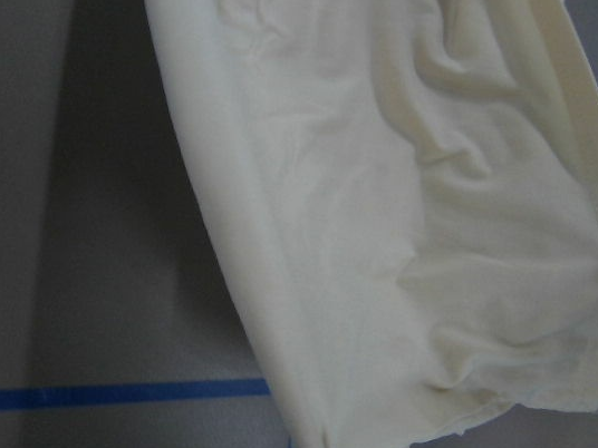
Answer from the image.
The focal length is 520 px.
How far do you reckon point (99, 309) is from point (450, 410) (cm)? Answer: approximately 19.0 cm
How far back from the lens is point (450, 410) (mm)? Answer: approximately 280 mm
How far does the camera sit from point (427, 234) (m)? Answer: approximately 0.298 m
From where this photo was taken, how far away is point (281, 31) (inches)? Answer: approximately 10.3 in
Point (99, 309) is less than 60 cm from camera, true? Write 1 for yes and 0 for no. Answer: 1
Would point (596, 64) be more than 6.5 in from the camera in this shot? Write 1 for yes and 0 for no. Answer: 1
